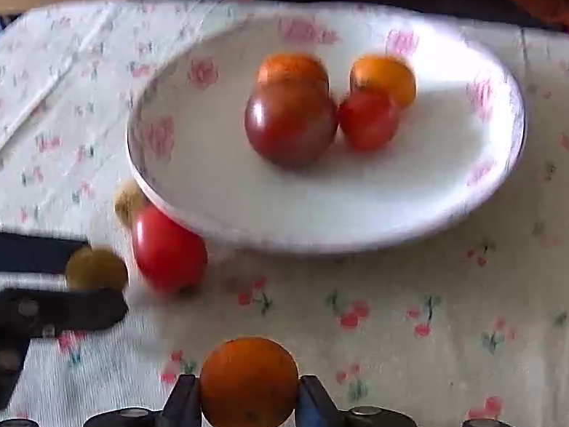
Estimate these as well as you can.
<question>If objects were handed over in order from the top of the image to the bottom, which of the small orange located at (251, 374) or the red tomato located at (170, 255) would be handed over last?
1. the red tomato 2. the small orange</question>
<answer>2</answer>
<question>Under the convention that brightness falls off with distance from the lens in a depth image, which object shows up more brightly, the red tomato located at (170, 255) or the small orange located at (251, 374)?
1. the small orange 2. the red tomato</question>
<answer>1</answer>
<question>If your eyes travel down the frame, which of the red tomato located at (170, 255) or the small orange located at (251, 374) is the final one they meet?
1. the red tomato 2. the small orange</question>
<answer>2</answer>
